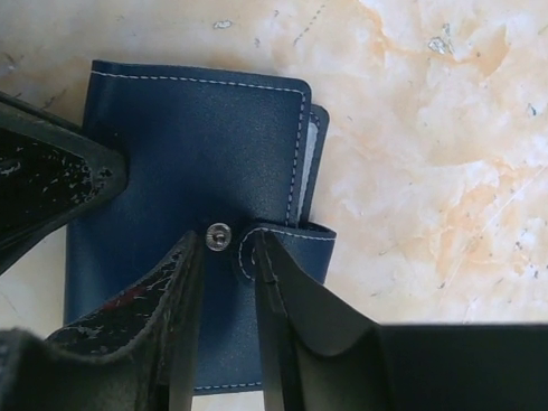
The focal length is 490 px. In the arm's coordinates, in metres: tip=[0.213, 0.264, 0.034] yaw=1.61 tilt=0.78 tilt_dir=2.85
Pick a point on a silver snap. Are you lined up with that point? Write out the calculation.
Silver snap: at (218, 233)
Going straight down, the gripper lands at: (225, 235)
Error right in the image ≈ -0.002 m
Error up in the image ≈ 0.001 m
Image right, in the arm's axes = (cos(yaw), sin(yaw)) = (cos(1.61), sin(1.61)) = (-0.039, 0.999)
Image up, in the arm's axes = (-sin(yaw), cos(yaw)) = (-0.999, -0.039)
Move = error right × image right + error up × image up = -0.002 × (-0.039, 0.999) + 0.001 × (-0.999, -0.039) = (-0.001, -0.002) m
Target = tip + move = (0.213, 0.264) + (-0.001, -0.002) = (0.212, 0.262) m
Length of the move = √((-0.001)² + (-0.002)²) = 0.002 m
Lined up (within 0.02 m)? 0.002 < 0.02, so yes
